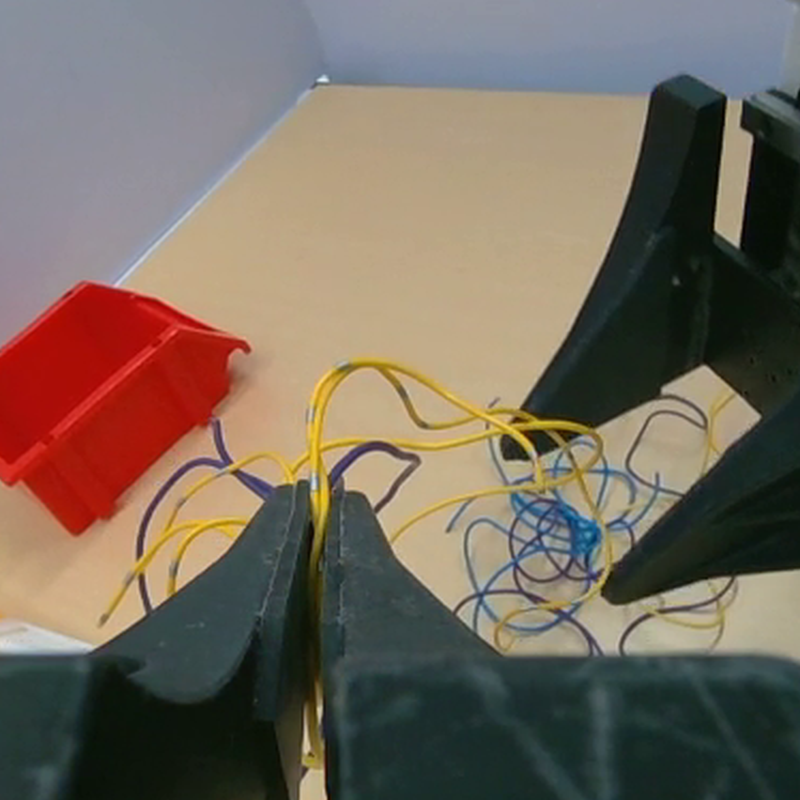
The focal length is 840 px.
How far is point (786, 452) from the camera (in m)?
0.20
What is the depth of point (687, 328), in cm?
26.0
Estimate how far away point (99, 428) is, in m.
0.52
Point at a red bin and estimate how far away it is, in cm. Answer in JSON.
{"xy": [103, 388], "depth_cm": 51.1}
